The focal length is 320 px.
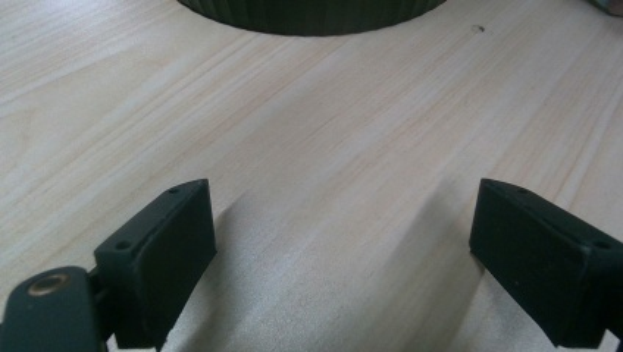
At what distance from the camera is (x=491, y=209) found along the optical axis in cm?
8.1

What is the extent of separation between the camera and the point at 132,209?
0.349ft

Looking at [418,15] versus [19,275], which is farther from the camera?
[418,15]

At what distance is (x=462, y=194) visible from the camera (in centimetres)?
11.0

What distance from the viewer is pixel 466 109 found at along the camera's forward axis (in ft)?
0.420

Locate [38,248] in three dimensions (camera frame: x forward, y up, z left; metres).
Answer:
(0.100, -0.023, 0.086)

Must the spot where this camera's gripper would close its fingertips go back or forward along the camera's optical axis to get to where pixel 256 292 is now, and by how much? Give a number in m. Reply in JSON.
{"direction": "back", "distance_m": 0.018}

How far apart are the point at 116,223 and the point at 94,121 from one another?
1.87 inches

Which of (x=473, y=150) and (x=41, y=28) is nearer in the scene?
(x=473, y=150)

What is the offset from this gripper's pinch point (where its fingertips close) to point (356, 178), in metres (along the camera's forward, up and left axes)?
(0.000, 0.006, -0.005)

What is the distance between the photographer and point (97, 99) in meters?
0.130

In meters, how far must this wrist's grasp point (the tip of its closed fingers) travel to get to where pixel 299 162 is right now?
0.019

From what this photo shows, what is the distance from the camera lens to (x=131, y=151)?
0.117 metres

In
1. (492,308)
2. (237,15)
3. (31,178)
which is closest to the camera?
(492,308)

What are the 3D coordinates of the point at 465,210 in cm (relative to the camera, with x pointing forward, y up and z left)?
(10.7, -1.2, -5.2)

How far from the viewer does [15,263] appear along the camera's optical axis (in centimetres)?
9.8

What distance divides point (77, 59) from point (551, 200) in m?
0.199

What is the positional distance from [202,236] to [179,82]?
8.1 cm

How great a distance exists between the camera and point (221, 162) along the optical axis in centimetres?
11.6

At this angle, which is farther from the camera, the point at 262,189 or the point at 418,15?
the point at 418,15

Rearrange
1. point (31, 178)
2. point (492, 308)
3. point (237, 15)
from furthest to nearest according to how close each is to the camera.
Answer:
point (237, 15)
point (31, 178)
point (492, 308)

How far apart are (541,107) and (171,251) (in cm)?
14.5

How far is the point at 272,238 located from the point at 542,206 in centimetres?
7.3

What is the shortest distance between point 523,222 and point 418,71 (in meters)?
0.087

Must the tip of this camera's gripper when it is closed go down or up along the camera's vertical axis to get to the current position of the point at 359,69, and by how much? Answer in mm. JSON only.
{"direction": "up", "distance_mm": 53}

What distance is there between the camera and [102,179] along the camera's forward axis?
0.112 meters

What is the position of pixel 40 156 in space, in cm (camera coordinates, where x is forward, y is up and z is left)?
(11.6, 0.7, 10.0)
